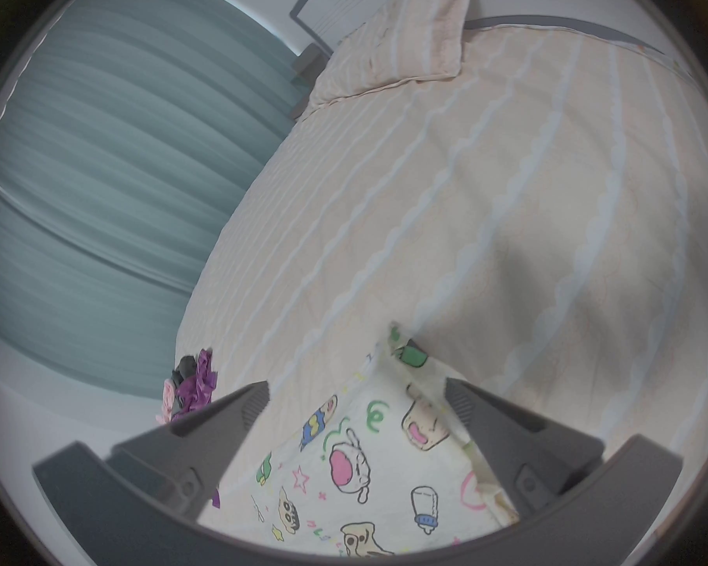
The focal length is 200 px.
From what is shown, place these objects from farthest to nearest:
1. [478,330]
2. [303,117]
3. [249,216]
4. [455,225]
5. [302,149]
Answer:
[303,117], [249,216], [302,149], [455,225], [478,330]

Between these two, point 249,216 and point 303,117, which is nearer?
point 249,216

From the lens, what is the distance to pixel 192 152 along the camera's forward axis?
0.849 meters

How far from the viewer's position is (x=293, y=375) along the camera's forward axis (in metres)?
0.227

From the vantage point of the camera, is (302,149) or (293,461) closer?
(293,461)

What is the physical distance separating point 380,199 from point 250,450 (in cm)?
40.7

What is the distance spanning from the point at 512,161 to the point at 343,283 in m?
0.214

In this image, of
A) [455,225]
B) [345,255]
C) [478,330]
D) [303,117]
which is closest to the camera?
[478,330]

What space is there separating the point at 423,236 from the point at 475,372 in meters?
0.123

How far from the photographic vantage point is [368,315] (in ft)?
0.622

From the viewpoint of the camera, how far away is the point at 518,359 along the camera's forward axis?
0.339 ft

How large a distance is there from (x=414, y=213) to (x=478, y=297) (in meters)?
0.106

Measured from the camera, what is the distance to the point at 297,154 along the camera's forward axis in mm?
558

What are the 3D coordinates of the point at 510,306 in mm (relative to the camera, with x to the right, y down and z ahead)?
(107, 16, 117)

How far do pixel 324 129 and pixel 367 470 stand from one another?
0.697 m

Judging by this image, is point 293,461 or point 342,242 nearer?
point 293,461

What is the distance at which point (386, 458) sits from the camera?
98mm

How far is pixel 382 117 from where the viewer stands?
0.313 metres

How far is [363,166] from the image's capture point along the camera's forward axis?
0.287 m

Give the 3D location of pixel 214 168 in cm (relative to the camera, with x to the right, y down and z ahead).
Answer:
(-84.6, -70.1, 97.2)

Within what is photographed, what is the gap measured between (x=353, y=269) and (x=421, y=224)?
86 millimetres

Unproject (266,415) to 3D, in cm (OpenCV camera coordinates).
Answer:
(-12.0, 18.2, 23.4)

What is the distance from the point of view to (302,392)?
8.19 inches
